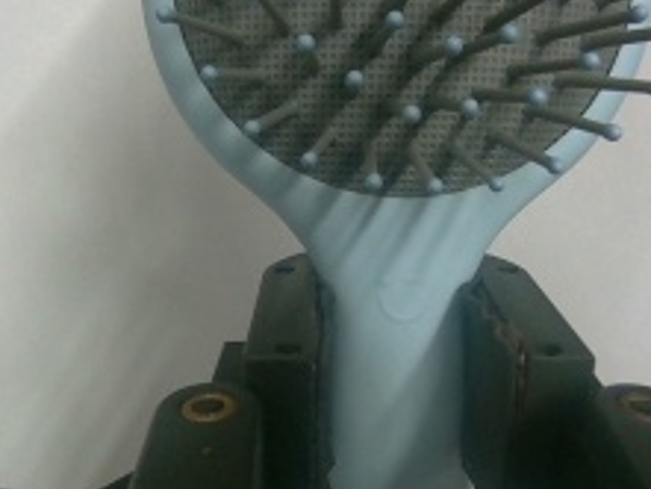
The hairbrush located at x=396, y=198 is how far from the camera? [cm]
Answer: 8.9 cm
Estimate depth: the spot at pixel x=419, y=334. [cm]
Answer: 9.0 cm
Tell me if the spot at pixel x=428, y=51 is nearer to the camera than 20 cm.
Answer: Yes
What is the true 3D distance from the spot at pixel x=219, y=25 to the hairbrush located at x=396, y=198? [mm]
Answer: 32 mm
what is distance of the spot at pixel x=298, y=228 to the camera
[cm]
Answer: 9.1 cm
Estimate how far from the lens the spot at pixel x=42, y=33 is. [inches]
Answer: 7.8 in
